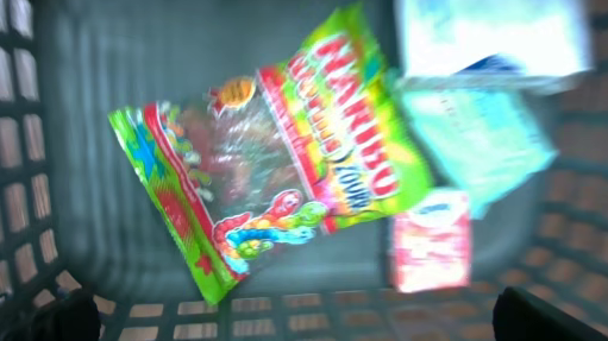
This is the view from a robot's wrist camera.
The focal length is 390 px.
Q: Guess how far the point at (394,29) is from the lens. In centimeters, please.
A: 26.5 centimeters, roughly.
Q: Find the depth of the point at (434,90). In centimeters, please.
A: 25.6 centimeters, roughly.
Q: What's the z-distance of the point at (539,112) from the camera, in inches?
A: Roughly 11.3 inches from the viewpoint.
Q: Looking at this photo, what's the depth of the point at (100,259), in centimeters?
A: Close to 25.9 centimeters.
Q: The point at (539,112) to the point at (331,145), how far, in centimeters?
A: Best guess: 16.5 centimeters.
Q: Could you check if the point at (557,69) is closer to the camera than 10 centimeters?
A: no
